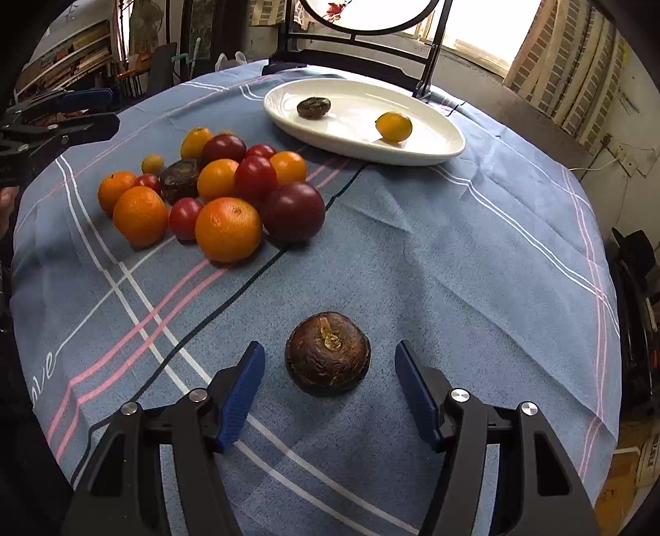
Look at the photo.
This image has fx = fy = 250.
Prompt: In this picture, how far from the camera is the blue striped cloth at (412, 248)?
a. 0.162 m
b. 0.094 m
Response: a

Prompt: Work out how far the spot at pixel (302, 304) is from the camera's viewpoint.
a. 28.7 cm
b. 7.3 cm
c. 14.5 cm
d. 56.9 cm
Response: c

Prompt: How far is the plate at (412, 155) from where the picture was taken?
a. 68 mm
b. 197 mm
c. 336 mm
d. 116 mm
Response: b

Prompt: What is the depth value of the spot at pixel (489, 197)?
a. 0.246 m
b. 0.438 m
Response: a

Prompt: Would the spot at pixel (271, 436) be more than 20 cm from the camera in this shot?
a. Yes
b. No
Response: b

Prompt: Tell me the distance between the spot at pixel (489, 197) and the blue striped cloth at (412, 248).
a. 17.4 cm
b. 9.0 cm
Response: a

